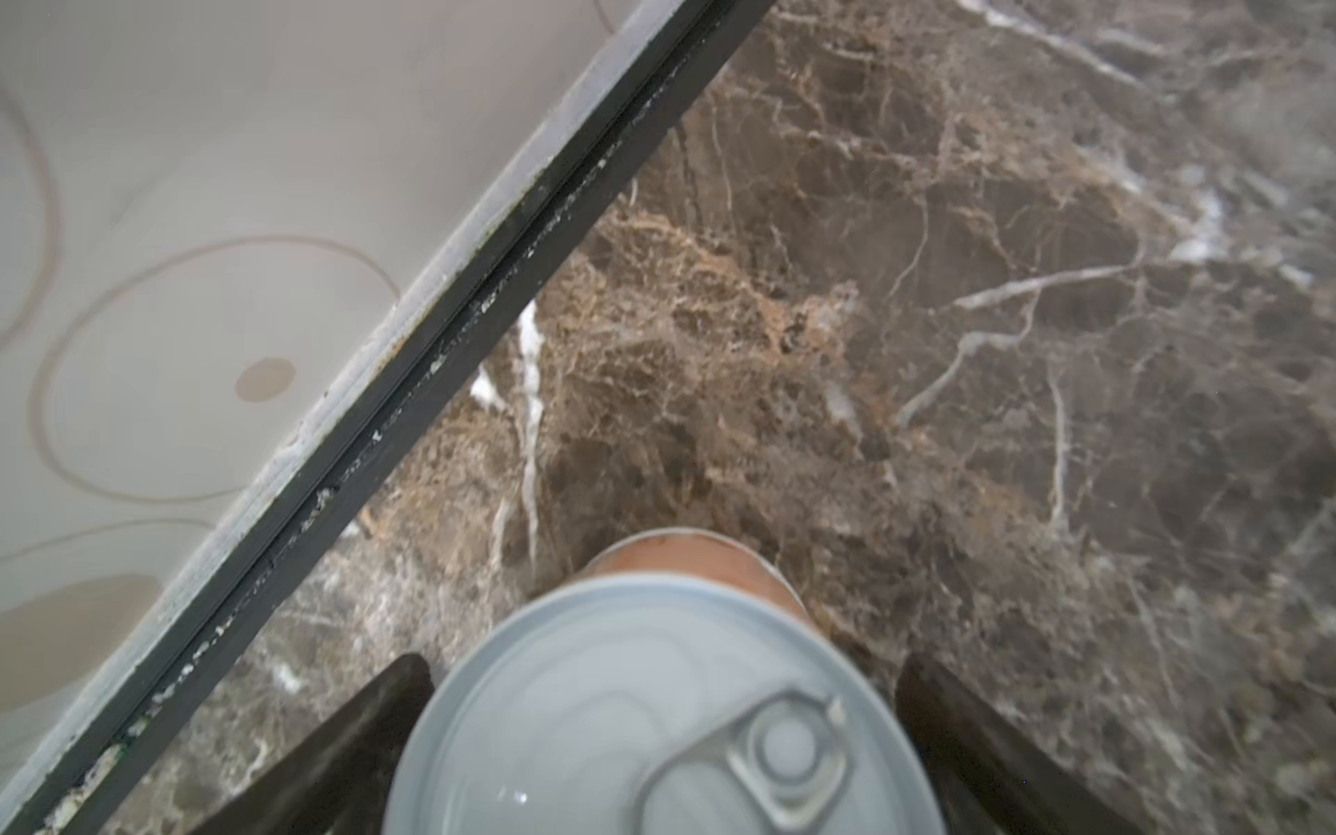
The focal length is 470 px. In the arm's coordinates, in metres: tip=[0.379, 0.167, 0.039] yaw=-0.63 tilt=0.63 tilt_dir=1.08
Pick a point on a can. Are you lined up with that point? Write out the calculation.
Can: pixel (661, 705)
Going straight down, the gripper lands at: (657, 689)
Error right in the picture ≈ 0.004 m
Error up in the picture ≈ 0.009 m (measured in the arm's xy plane; from this camera angle, the point appears below the landing spot)
Picture right, in the arm's axes = (cos(yaw), sin(yaw)) = (cos(-0.63), sin(-0.63)) = (0.808, -0.589)
Picture up, in the arm's axes = (-sin(yaw), cos(yaw)) = (0.589, 0.808)
Move = error right · picture right + error up · picture up = 0.004 · (0.808, -0.589) + 0.009 · (0.589, 0.808) = (0.009, 0.005) m
New position = tip + move = (0.379, 0.167) + (0.009, 0.005) = (0.388, 0.172) m
Distance to move = √(0.009² + 0.005²) = 0.010 m
Lined up (within 0.02 m)? 0.010 < 0.02, so yes
